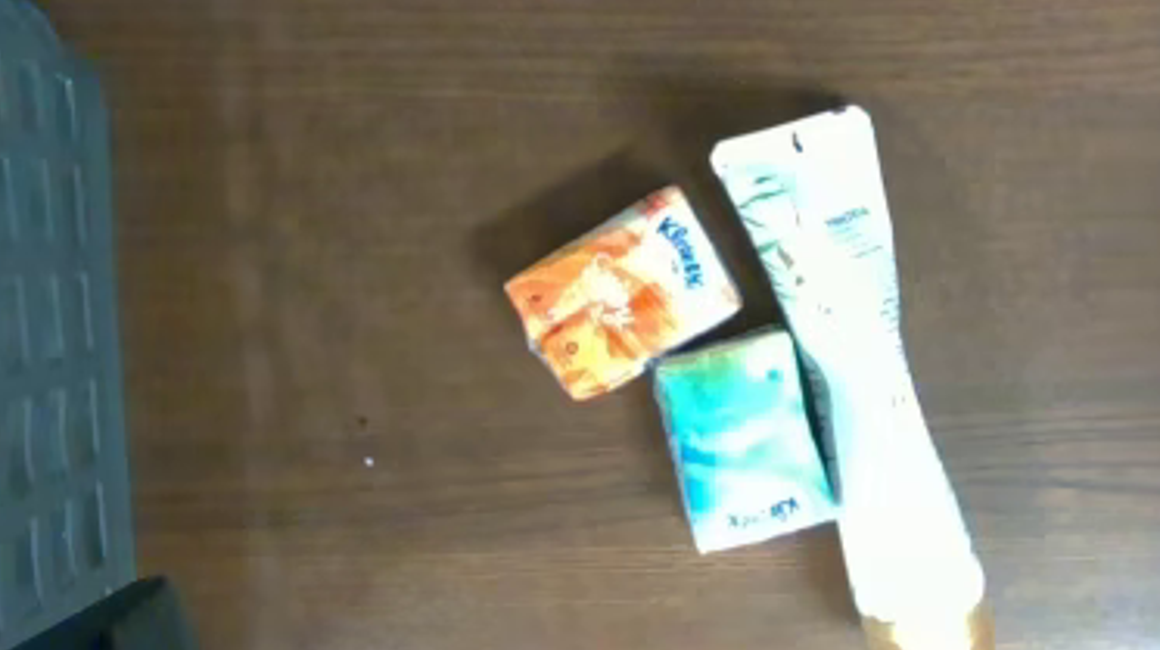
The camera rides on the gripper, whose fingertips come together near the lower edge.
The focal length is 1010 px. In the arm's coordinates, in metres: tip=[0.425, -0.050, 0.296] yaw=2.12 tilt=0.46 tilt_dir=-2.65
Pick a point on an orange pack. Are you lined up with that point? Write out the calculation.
Orange pack: pixel (629, 290)
Going straight down, the gripper lands at: (671, 366)
Offset right in the image ≈ -0.016 m
Offset up in the image ≈ 0.027 m
Image right, in the arm's axes = (cos(yaw), sin(yaw)) = (cos(2.12), sin(2.12)) = (-0.522, 0.853)
Image up, in the arm's axes = (-sin(yaw), cos(yaw)) = (-0.853, -0.522)
Move = offset right · image right + offset up · image up = -0.016 · (-0.522, 0.853) + 0.027 · (-0.853, -0.522) = (-0.015, -0.028) m
Target = tip + move = (0.425, -0.050) + (-0.015, -0.028) = (0.410, -0.078) m
Length of the move = √((-0.015)² + (-0.028)²) = 0.032 m
Lined up (within 0.02 m)? 0.032 ≥ 0.02, so no
